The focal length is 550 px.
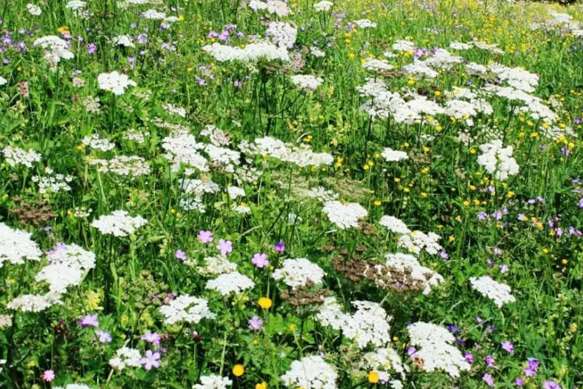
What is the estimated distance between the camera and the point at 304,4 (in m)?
7.72

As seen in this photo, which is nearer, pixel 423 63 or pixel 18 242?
pixel 18 242

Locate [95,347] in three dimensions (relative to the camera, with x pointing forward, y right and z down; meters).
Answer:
(2.42, -0.87, 0.68)

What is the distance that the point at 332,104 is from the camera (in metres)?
5.36

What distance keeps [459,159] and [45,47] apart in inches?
137

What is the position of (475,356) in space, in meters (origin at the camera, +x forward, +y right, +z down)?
(2.97, 0.98, 0.86)

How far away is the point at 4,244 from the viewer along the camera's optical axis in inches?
88.1

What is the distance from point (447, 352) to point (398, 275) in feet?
1.31

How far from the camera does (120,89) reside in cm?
347

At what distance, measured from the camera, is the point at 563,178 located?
487 centimetres

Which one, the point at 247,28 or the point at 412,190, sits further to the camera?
the point at 247,28

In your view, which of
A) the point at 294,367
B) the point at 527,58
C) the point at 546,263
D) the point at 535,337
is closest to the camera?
the point at 294,367

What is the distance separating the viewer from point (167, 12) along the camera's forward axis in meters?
6.09

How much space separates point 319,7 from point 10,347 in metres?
5.04

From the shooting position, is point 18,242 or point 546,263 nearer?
point 18,242

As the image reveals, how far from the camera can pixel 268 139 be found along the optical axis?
3.61 m

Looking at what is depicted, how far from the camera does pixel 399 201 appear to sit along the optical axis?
433 centimetres

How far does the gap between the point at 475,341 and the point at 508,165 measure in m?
1.46

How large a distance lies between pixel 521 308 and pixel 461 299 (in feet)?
1.40

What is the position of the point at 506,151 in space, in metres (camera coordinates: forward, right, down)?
(4.15, 1.60, -0.32)

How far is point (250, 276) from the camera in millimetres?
3100

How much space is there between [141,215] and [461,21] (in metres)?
7.38

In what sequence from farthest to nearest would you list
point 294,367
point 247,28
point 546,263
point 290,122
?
point 247,28, point 290,122, point 546,263, point 294,367
